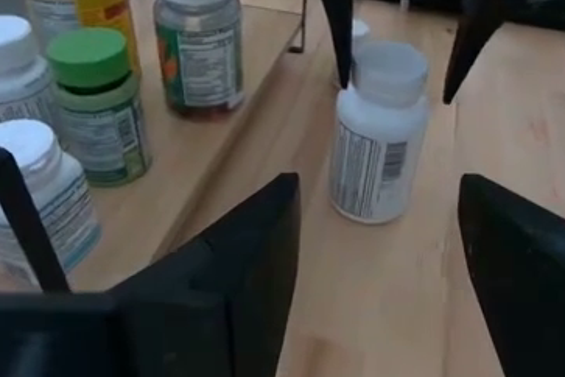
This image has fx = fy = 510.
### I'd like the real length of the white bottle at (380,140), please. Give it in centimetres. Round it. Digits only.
14

